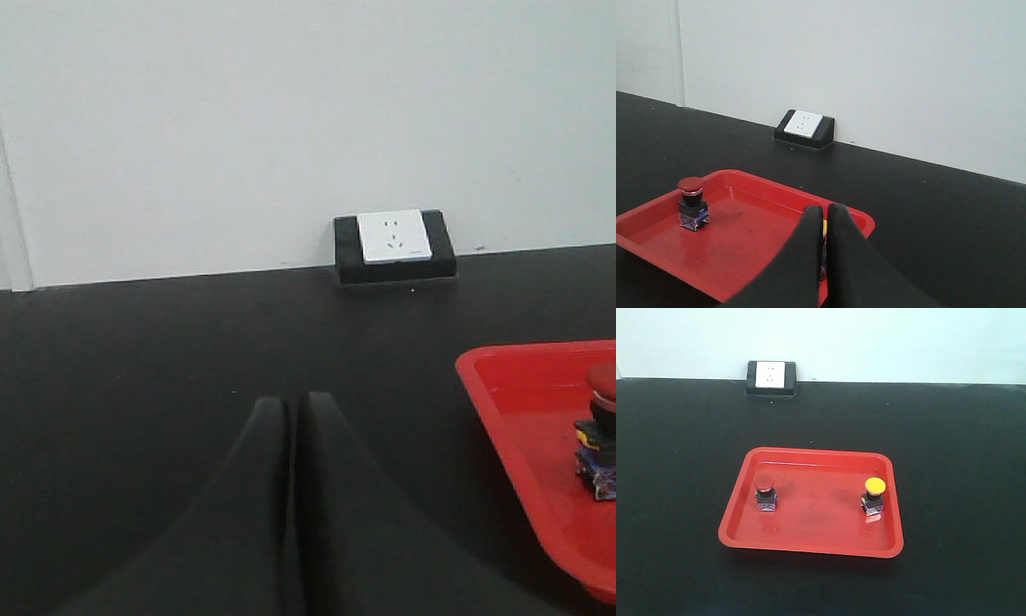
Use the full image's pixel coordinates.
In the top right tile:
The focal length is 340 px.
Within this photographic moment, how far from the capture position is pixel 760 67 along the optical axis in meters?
1.026

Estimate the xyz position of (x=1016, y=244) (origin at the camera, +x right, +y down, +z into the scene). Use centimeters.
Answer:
(32.9, 15.1, 57.7)

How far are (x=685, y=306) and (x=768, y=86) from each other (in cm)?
73.6

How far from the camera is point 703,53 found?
1.104m

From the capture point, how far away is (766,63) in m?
1.012

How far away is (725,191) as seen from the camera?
0.659 m

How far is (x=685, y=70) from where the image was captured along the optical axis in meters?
1.161

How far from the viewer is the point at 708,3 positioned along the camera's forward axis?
1032 mm

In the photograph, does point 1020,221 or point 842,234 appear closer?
point 842,234

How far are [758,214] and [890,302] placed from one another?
54.8cm

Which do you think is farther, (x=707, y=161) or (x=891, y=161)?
(x=891, y=161)

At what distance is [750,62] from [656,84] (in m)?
0.436

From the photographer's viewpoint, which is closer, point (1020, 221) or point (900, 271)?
point (900, 271)

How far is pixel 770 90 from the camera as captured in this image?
103.7cm

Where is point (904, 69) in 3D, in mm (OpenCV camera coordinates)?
(209, -213, 843)

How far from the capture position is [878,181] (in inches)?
29.92

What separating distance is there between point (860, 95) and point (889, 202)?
0.353 metres

